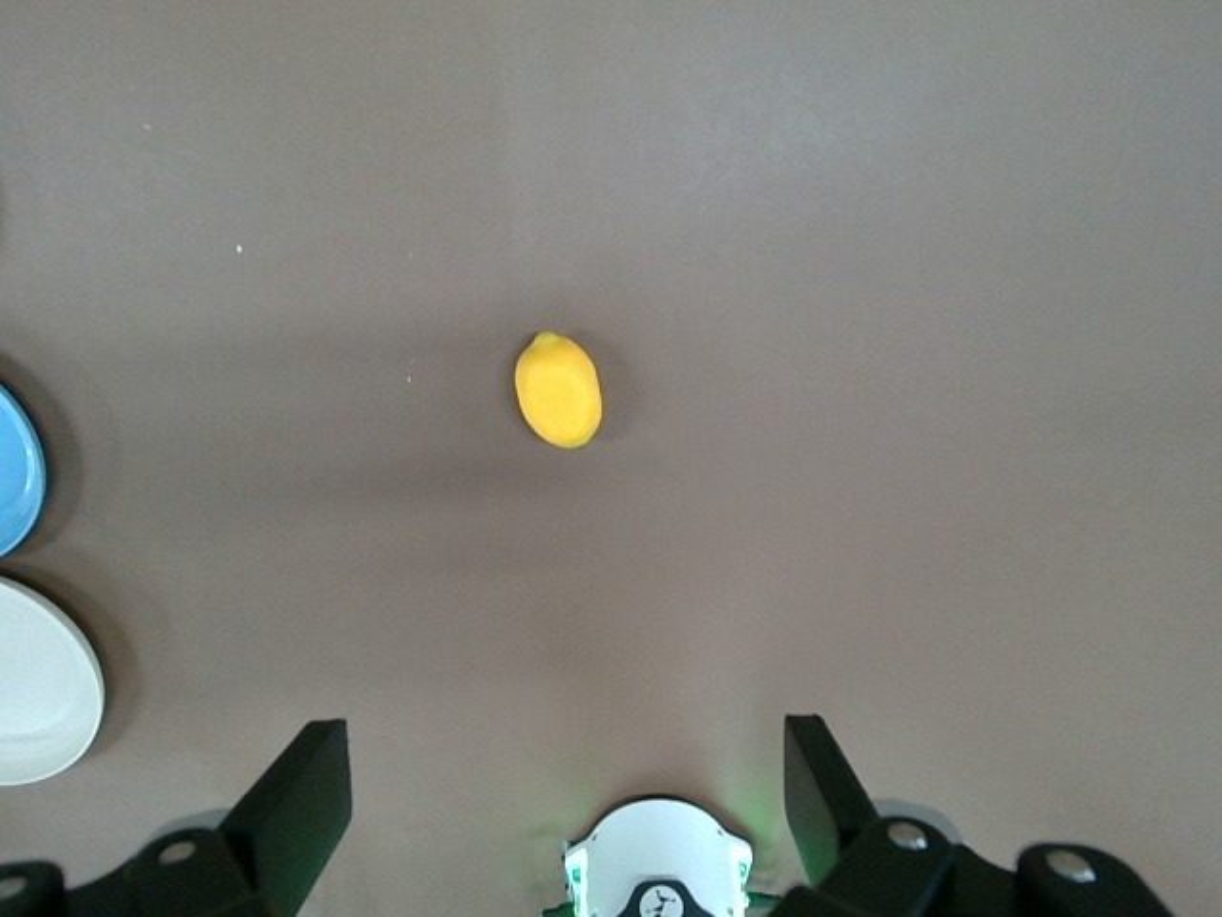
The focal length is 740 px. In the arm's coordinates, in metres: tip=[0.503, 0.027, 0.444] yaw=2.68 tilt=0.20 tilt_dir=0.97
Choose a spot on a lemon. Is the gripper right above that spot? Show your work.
Lemon: pixel (558, 377)
Going straight down, the gripper lands at: (611, 361)
Error right in the picture ≈ -0.038 m
Error up in the picture ≈ -0.002 m
Picture right, in the arm's axes = (cos(yaw), sin(yaw)) = (cos(2.68), sin(2.68)) = (-0.895, 0.445)
Picture up, in the arm's axes = (-sin(yaw), cos(yaw)) = (-0.445, -0.895)
Move = error right * picture right + error up * picture up = -0.038 * (-0.895, 0.445) + (-0.002) * (-0.445, -0.895) = (0.035, -0.015) m
Target = tip + move = (0.503, 0.027) + (0.035, -0.015) = (0.538, 0.012) m
Distance to move = sqrt(0.035^2 + (-0.015)^2) = 0.038 m
Lined up (within 0.02 m)? 0.038 >= 0.02, so no
